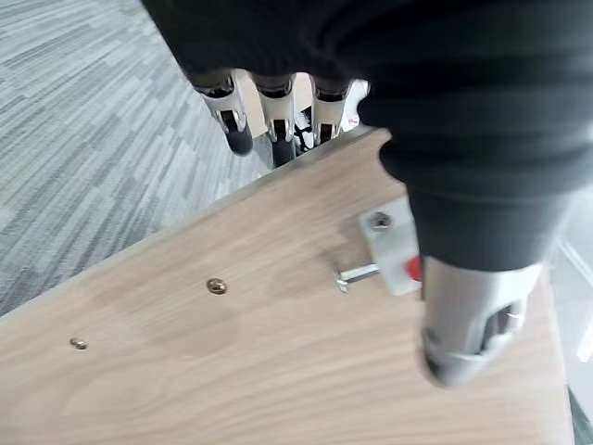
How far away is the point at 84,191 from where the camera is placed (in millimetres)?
892

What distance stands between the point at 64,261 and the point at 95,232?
0.137m

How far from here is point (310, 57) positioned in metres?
0.067

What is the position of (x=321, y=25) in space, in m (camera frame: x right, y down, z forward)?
(0.004, -0.040, 0.054)

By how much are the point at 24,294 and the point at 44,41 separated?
0.892 meters

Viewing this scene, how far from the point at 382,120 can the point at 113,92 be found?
148.1cm

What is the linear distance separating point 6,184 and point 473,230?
1.011 meters

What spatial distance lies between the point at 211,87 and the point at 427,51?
0.107 meters

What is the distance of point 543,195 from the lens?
0.171ft

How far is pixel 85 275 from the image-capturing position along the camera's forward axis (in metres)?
0.140

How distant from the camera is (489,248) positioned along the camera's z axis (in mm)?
60

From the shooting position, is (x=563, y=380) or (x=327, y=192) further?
(x=563, y=380)

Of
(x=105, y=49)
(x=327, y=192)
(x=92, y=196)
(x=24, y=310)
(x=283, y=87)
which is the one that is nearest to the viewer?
(x=327, y=192)

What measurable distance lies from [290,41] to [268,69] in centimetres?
1.4

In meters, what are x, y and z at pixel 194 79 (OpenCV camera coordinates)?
(-0.040, -0.059, 0.107)

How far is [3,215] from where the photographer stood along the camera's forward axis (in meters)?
0.676

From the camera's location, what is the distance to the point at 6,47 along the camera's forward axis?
2.763ft

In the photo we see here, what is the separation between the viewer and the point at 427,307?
8.2cm

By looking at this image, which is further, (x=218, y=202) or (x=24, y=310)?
(x=24, y=310)

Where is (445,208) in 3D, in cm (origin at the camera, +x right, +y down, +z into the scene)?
(3.0, -0.6, 6.1)

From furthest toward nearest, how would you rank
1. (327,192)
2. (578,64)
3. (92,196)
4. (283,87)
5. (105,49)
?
(105,49), (92,196), (283,87), (327,192), (578,64)

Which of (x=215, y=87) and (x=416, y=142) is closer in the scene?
(x=416, y=142)

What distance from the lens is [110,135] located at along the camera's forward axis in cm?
107.6
